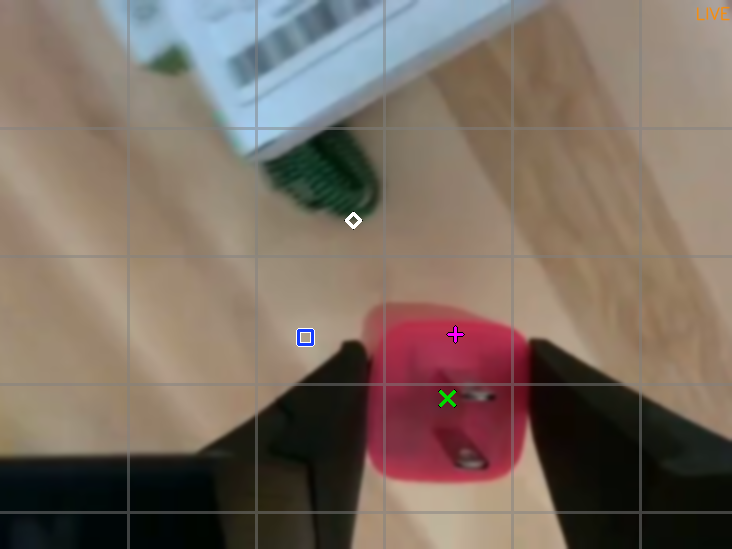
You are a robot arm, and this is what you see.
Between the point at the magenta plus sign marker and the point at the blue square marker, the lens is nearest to the point at the magenta plus sign marker.
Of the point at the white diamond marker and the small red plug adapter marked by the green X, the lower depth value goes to the small red plug adapter marked by the green X.
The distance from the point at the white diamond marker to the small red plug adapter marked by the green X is 7.9 centimetres.
